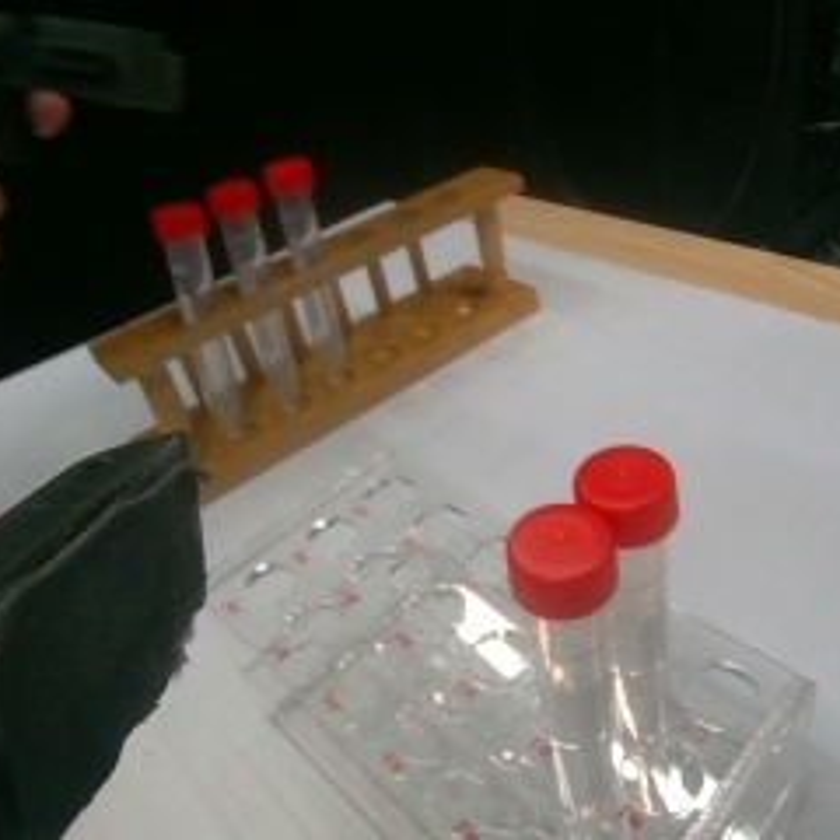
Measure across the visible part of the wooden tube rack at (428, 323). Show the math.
True size ~ 21.6 cm
Edges: (156, 417), (501, 245)
Size in pixels = sqrt((501 - 156)**2 + (417 - 245)**2) = 385 px
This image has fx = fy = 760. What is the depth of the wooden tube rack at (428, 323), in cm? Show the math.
Distance = focal length * true size / size in pixels = 760 * 21.6 / 385 = 42.6 cm
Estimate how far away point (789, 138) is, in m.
1.466
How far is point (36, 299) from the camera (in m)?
0.816
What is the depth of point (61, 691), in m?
0.066
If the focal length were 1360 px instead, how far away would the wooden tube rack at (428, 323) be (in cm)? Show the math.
Distance = focal length * true size / size in pixels = 1360 * 21.6 / 385 = 76.3 cm
